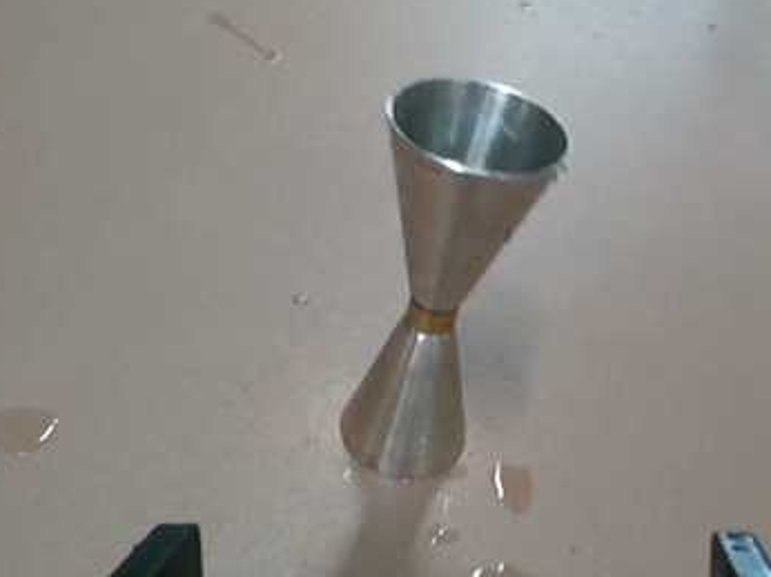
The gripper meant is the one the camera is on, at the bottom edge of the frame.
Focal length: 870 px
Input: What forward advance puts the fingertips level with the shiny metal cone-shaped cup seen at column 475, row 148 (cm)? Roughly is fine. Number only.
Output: 8
